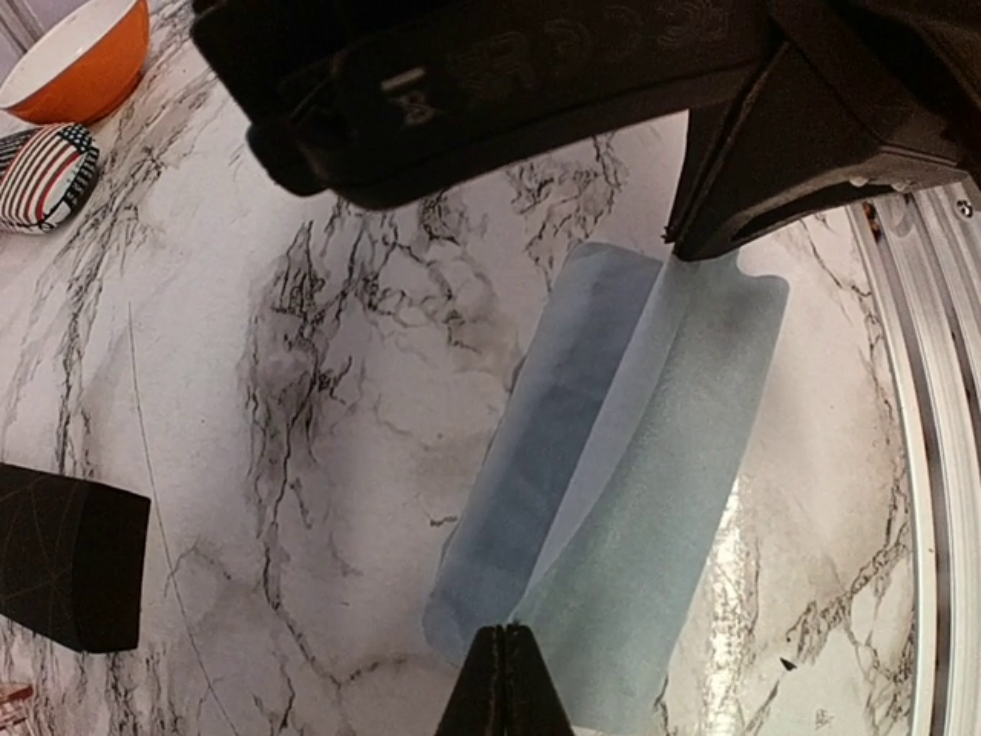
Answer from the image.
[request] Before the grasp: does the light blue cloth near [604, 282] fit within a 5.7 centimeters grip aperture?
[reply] yes
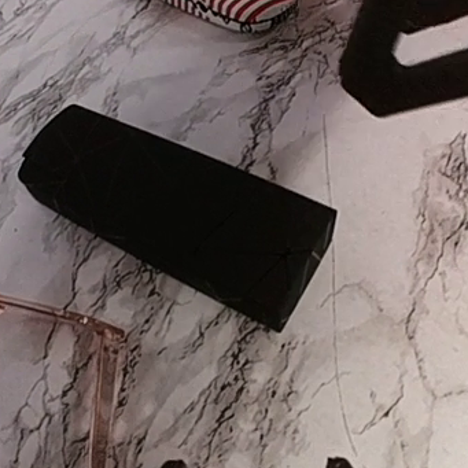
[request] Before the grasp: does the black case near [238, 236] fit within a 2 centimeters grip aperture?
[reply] no
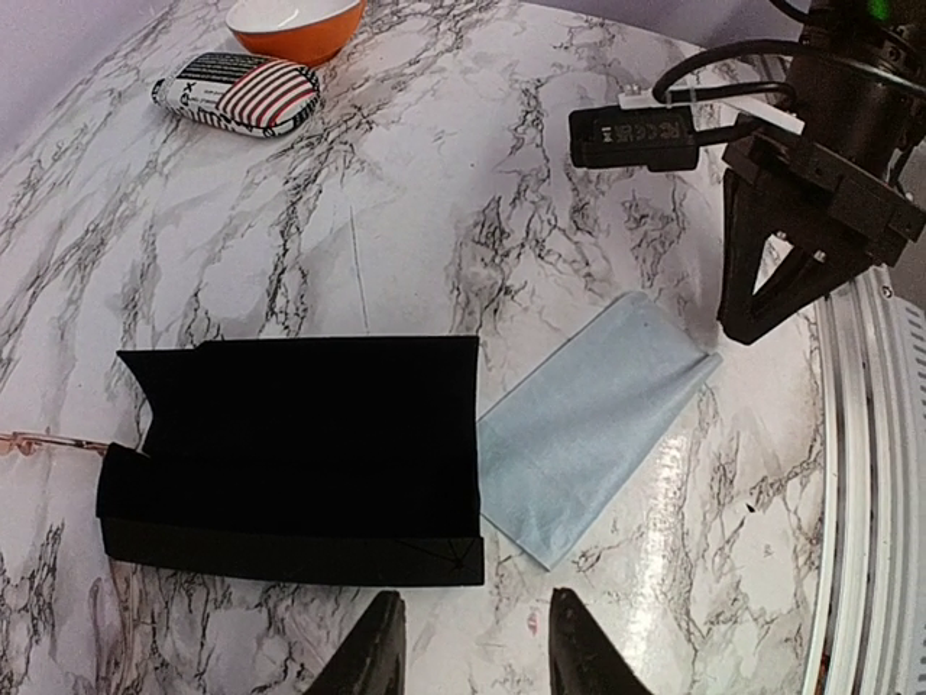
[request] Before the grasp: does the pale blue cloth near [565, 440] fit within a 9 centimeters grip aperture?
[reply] yes
